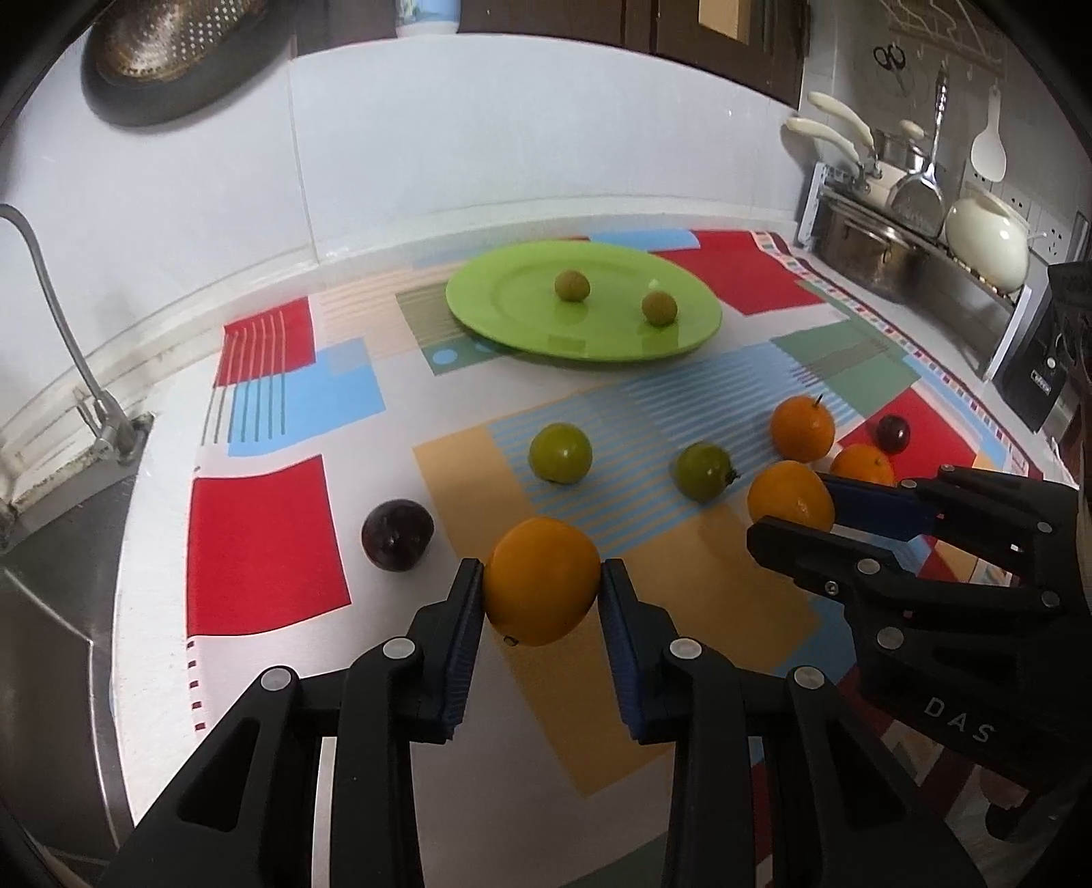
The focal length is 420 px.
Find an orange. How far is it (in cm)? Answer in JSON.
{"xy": [540, 584], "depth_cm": 10.3}
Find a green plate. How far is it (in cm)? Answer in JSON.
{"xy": [502, 294], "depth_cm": 31.8}
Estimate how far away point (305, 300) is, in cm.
30.9
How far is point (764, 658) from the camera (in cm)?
14.0
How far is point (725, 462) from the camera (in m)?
0.182
